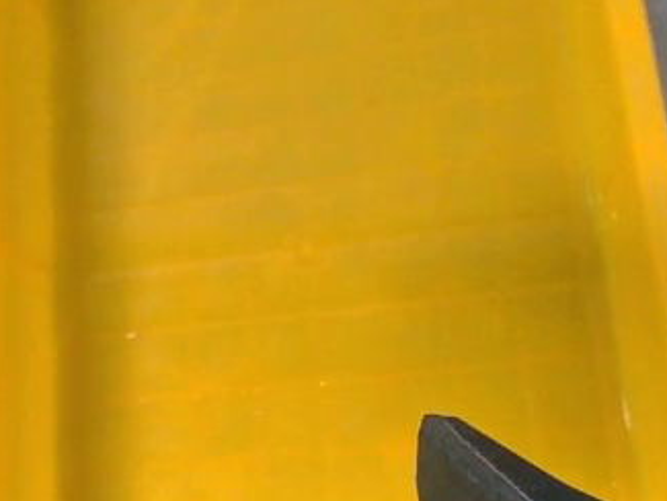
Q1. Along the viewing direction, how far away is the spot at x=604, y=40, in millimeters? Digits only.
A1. 320

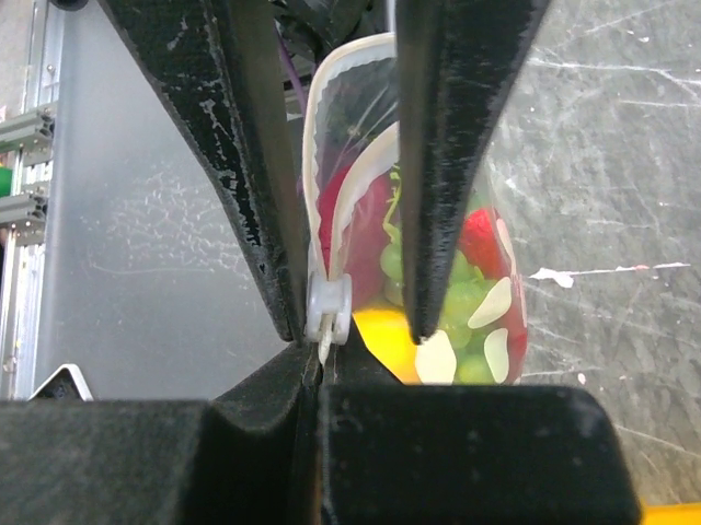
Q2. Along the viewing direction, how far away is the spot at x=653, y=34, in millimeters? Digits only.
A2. 393

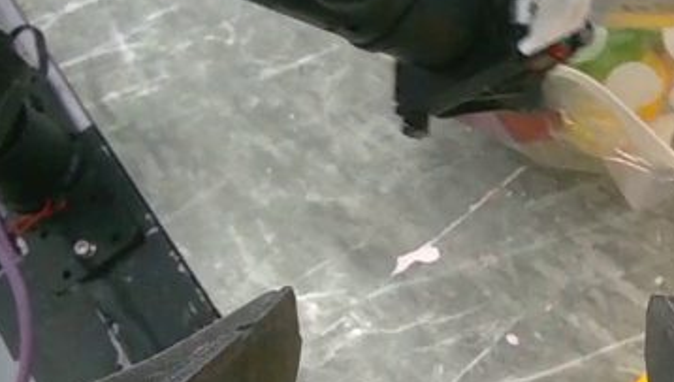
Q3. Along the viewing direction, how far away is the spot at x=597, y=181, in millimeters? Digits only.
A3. 506

